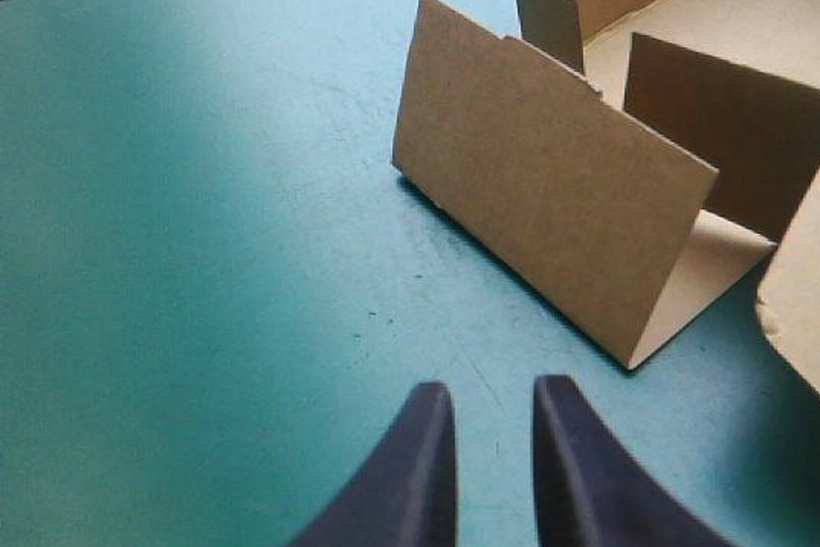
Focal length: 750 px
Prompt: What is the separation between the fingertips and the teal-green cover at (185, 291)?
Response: About 31.0 centimetres straight-line.

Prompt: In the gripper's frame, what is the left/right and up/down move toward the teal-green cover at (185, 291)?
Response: It's 15.2 centimetres to the left and 9.2 centimetres down.

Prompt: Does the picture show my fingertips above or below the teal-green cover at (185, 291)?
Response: In the picture, the fingertips are below the teal-green cover at (185, 291).

